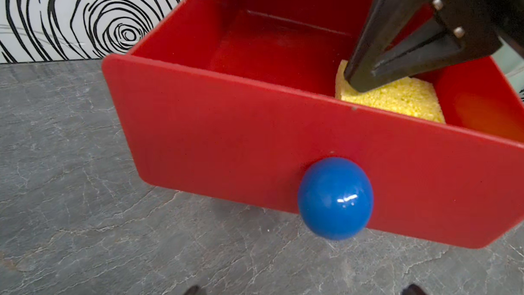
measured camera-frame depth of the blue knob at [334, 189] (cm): 11.2
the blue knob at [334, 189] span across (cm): 3.0
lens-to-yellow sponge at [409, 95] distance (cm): 19.7
